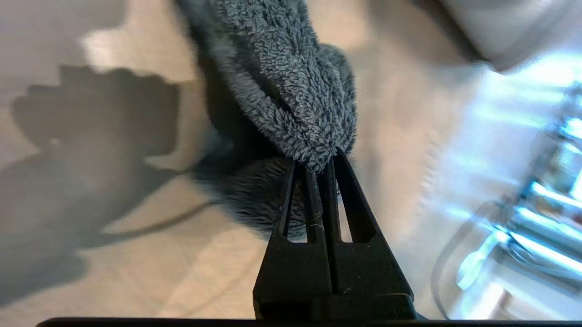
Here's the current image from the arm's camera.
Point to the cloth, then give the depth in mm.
(282, 81), 129 mm
